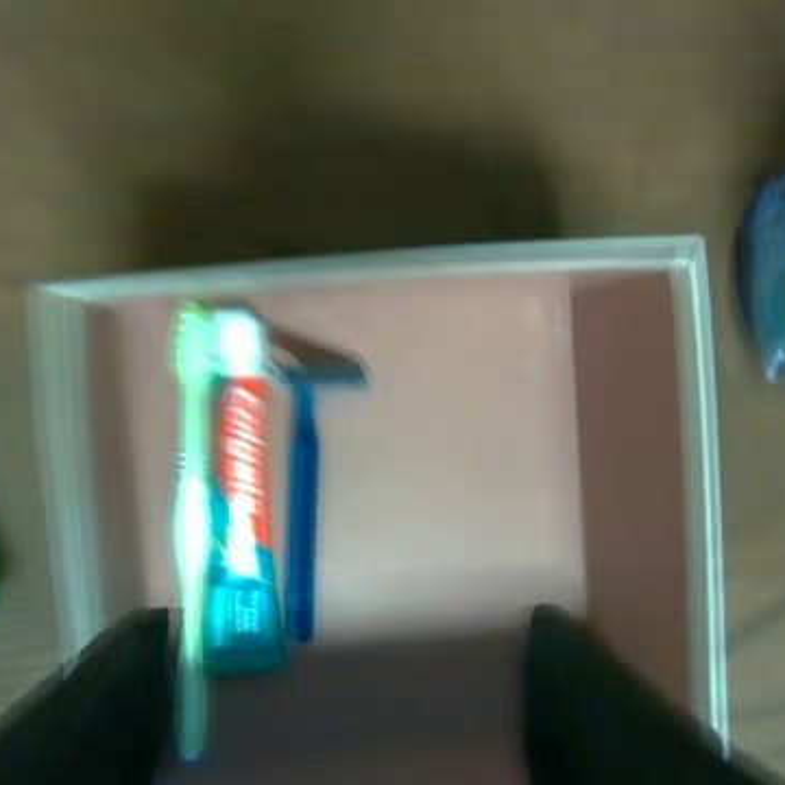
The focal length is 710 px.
how far forward along the approach axis is the green toothbrush seen at (197, 325) relative to the finger tips
Use a full sentence.
=> Looking down the gripper's axis, the fingertips are behind the green toothbrush seen at (197, 325) by 18.4 cm.
Can you tell me the distance from the gripper's fingers to the toothpaste tube seen at (240, 607)? Reply in plain English.
=> Distance from the fingertips to the toothpaste tube seen at (240, 607): 20.4 cm.
tool tip to the container seen at (522, 443), distance please
Use a full sentence.
=> The straight-line distance between the gripper tips and the container seen at (522, 443) is 22.4 cm.
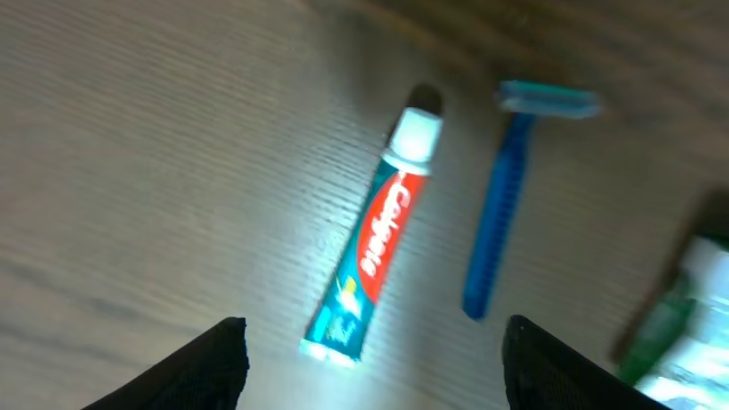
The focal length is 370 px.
how far forward along the approach axis is the toothpaste tube seen at (333, 342) relative to the finger tips
Use a full sentence.
=> Looking down the gripper's axis, the fingertips are behind the toothpaste tube seen at (333, 342) by 7.6 cm.
